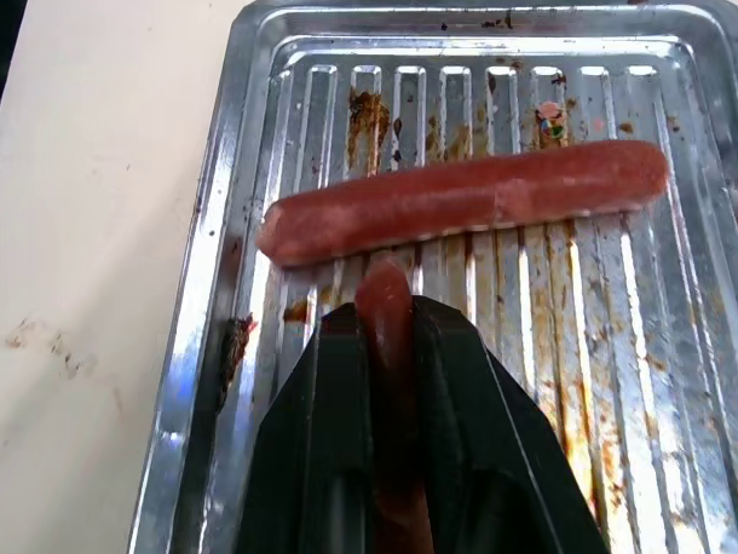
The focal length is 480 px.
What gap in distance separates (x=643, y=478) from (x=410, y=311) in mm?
61

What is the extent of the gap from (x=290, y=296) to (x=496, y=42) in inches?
3.80

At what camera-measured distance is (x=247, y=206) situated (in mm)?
128

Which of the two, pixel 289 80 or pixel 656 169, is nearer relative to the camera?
pixel 656 169

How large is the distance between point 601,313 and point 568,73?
0.071m

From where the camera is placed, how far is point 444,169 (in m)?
0.115

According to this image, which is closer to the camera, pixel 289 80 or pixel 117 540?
pixel 117 540

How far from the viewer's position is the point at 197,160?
137mm

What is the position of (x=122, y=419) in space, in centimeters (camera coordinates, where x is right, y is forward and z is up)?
(-6.0, 11.4, -3.5)

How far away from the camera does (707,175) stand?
0.123 m

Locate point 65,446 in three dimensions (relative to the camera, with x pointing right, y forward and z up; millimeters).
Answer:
(-72, 112, -41)

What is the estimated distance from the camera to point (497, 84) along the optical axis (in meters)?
0.137

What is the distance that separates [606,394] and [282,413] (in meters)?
0.078

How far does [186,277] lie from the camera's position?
0.113 m

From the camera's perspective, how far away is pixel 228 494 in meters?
0.104

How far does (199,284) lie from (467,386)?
0.238 ft

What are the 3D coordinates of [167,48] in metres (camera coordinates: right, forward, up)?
(-0.065, 0.151, 0.073)

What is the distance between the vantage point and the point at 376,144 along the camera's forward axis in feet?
0.438

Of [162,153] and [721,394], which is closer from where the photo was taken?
[721,394]

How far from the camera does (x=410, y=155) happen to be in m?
0.132
